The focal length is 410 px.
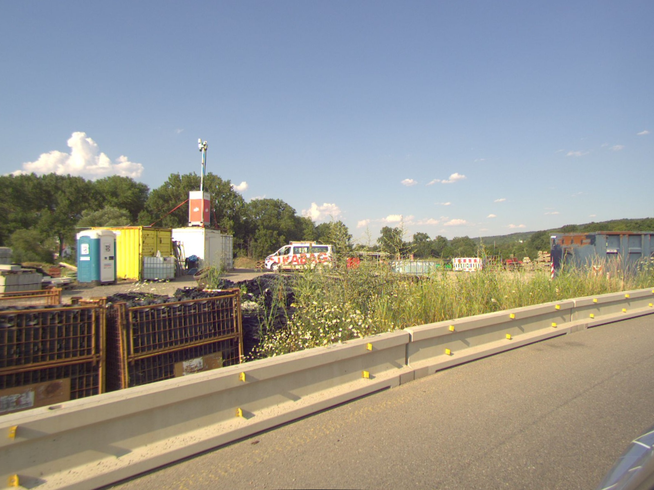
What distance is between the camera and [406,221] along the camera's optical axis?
16.3ft

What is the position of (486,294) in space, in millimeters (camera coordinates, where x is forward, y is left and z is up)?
(6621, -2571, -771)

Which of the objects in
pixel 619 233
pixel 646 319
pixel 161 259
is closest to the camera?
pixel 646 319

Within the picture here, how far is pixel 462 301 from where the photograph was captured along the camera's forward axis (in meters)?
6.96

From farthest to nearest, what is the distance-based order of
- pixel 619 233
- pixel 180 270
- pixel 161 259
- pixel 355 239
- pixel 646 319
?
pixel 180 270 → pixel 161 259 → pixel 619 233 → pixel 646 319 → pixel 355 239

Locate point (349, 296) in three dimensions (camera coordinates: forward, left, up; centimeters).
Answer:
(611, -34, -75)

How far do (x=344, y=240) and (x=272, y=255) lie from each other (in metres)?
24.3

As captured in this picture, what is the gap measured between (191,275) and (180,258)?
1176 millimetres

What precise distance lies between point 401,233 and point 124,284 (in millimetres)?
15557

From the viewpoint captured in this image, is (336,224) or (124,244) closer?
(336,224)

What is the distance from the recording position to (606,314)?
7.36 metres

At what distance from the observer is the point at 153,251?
67.0ft

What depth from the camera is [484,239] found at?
319 inches

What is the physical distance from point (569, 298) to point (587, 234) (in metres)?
11.4

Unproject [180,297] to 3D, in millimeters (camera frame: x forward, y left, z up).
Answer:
(4316, 1567, -537)

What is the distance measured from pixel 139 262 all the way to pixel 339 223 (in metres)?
17.0

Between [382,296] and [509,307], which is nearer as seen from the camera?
[382,296]

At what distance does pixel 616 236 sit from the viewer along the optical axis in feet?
51.1

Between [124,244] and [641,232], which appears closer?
[641,232]

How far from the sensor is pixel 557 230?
17.8 meters

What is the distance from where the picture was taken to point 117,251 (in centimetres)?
1979

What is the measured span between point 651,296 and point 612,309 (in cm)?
180

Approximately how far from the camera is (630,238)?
51.3ft
